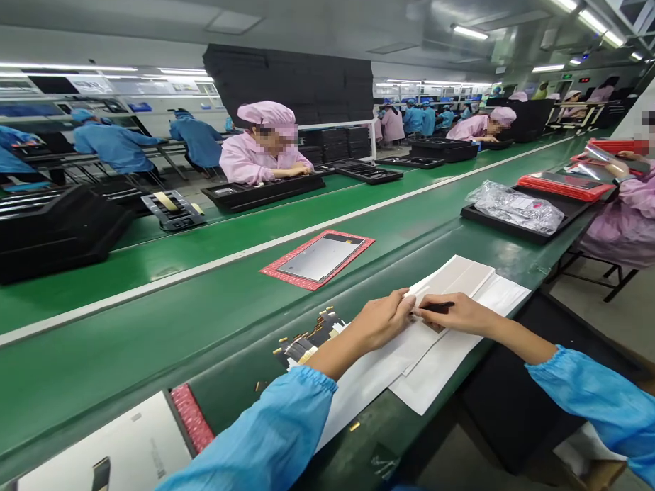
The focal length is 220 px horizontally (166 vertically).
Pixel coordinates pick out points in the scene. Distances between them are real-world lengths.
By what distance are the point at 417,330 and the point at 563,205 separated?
2.773 feet

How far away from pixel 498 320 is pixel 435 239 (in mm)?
388

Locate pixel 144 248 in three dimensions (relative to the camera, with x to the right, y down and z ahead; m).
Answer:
(-0.606, 0.013, 0.949)

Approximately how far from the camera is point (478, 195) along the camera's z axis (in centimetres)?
70.0

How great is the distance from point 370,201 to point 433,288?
27.32 inches

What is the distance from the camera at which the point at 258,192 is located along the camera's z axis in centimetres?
108.2

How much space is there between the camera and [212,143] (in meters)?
3.760

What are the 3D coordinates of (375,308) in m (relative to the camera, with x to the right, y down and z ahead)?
(0.077, 0.136, 0.354)

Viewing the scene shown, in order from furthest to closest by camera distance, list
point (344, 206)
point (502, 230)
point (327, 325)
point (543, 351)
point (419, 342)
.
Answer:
point (344, 206)
point (502, 230)
point (327, 325)
point (419, 342)
point (543, 351)

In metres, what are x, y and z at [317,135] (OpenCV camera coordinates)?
(-0.075, -1.309, 2.050)

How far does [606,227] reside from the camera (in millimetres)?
705

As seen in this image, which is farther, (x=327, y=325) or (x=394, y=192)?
(x=394, y=192)

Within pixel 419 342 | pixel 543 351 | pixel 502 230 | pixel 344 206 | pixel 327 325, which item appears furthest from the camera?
pixel 344 206

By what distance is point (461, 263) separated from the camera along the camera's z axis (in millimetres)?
488

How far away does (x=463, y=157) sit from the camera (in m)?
1.365

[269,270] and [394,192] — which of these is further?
[394,192]

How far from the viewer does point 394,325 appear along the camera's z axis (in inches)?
12.50

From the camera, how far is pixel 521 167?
148.2 centimetres

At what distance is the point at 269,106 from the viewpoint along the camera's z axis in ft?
3.213

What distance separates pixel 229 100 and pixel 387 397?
233.4cm

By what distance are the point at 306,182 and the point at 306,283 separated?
0.772m

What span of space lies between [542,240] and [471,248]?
0.232 m

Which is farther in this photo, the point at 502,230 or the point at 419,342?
the point at 502,230
